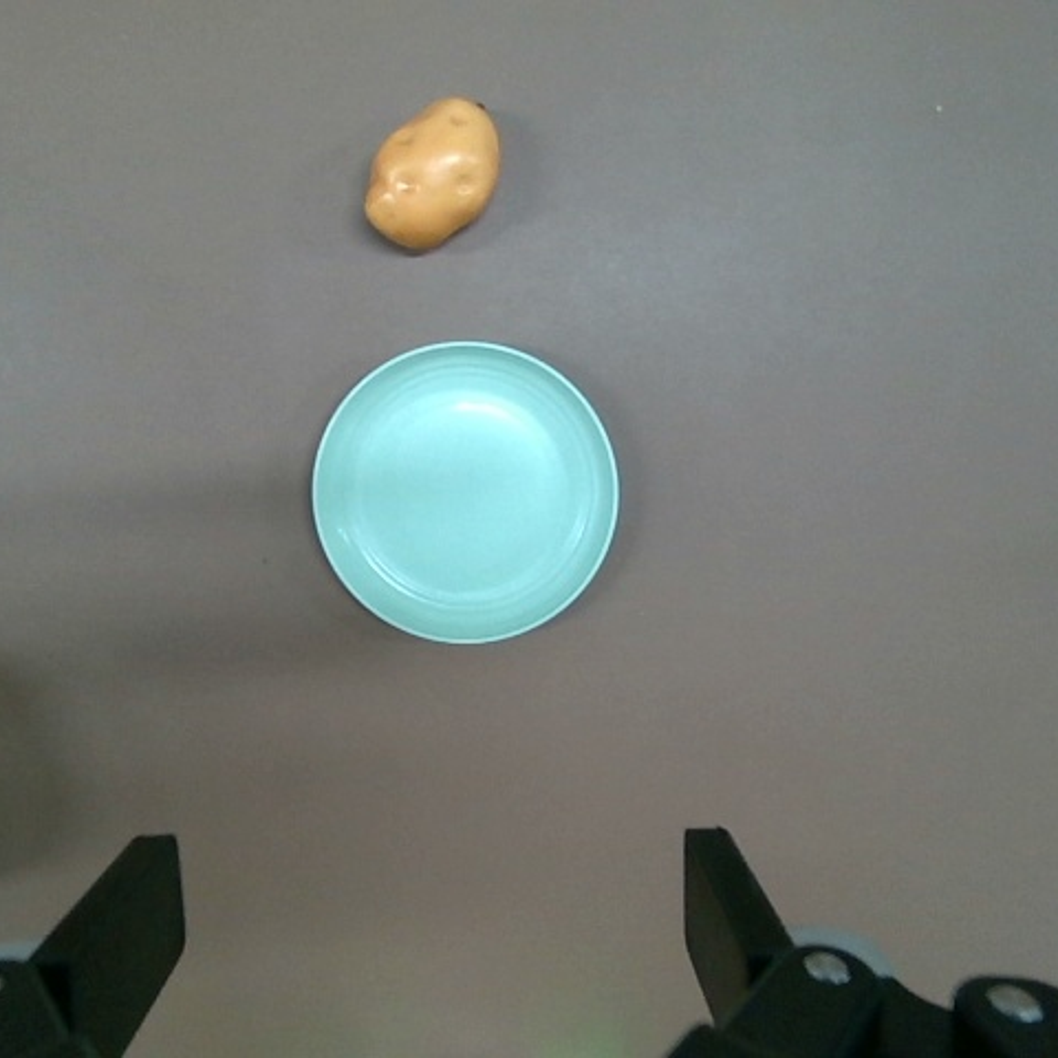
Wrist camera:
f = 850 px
In a largest-first ranking, would it be wrong to place the potato ahead of the green plate @ (466, 492)?
Yes
For a product photo, which of the green plate @ (466, 492) or the potato would need the bigger light tent?
The green plate
